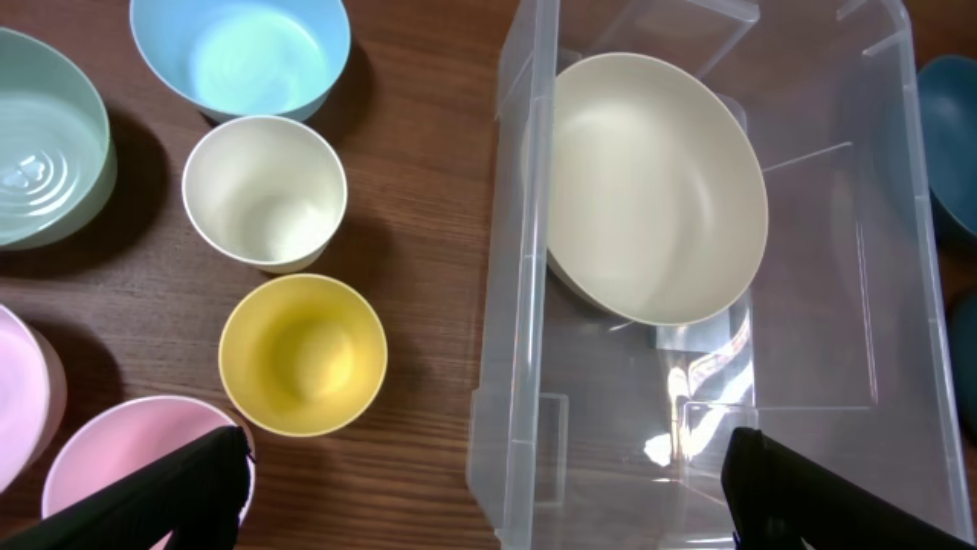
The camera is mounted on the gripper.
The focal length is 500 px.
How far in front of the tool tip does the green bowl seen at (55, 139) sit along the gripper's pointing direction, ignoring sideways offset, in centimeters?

22.4 cm.

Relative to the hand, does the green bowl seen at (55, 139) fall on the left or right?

Left.

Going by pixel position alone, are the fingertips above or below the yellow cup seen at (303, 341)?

Below.

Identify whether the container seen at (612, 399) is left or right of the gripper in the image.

Right.

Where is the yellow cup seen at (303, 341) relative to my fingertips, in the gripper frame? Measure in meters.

0.117 m left, 0.100 m down, 0.189 m forward.

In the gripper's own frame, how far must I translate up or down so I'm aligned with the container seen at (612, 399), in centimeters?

17.2 cm down.

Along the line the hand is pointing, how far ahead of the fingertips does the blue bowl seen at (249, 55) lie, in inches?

11.6 in.

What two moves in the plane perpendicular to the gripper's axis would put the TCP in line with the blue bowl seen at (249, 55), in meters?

0.164 m left, 0.060 m up.

